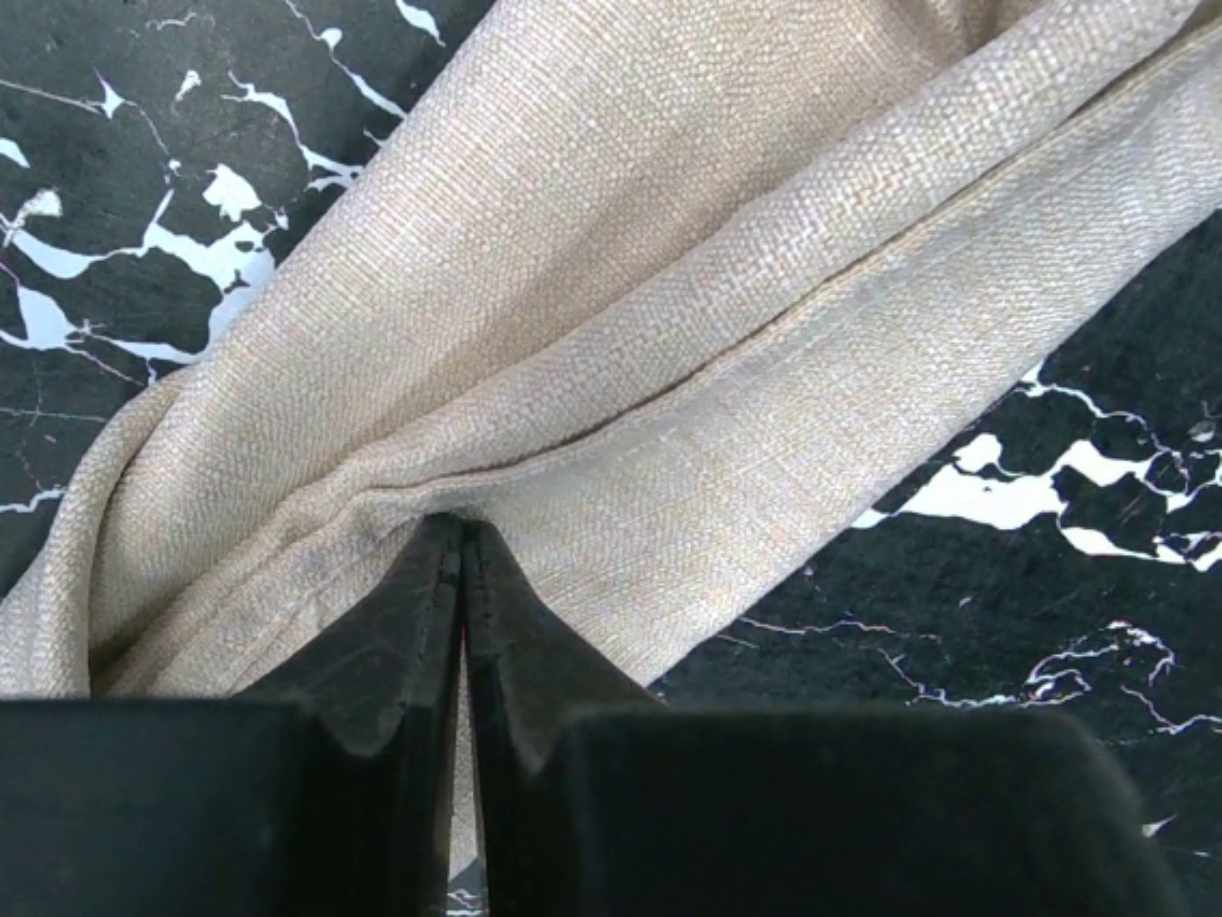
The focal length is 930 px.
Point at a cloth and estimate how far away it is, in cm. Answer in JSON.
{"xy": [607, 332], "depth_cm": 12.1}
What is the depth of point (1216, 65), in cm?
10.9
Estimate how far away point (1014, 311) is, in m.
0.127
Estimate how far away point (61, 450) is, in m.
0.144
